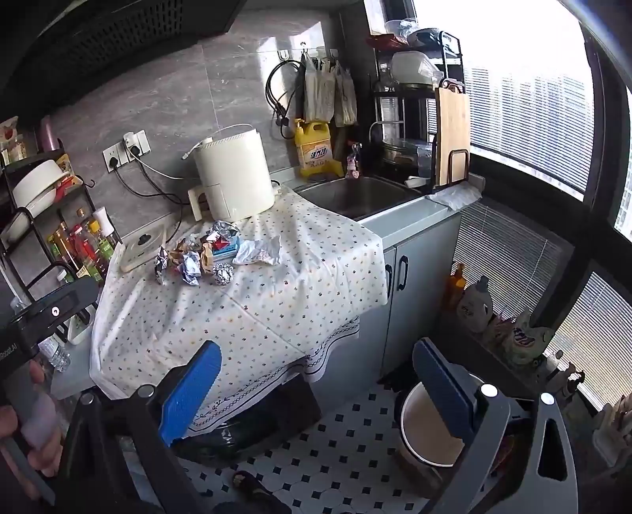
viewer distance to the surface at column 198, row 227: 71.8 cm
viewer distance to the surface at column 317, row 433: 99.0 cm
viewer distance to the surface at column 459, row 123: 54.0 cm
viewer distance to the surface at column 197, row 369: 9.0 cm
